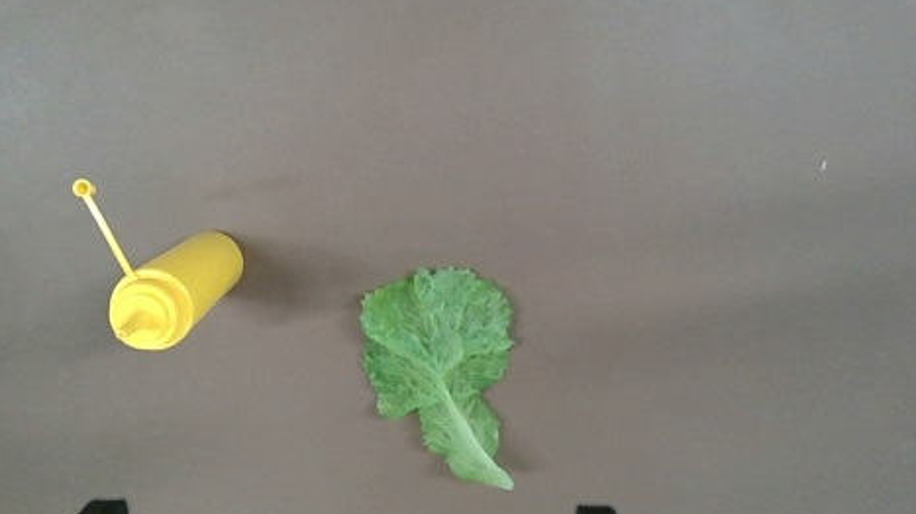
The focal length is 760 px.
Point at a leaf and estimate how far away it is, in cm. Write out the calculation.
Position in the image: (444, 350)
Opposite edges: (436, 269), (436, 456)
Size in pixels = 456 - 269 = 187 px
Actual size ~ 13.9 cm
Depth = focal length * actual size / size in pixels = 760 * 13.9 / 187 = 56.5 cm
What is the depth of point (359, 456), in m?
0.589
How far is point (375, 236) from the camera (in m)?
0.559
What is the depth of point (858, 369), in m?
0.574
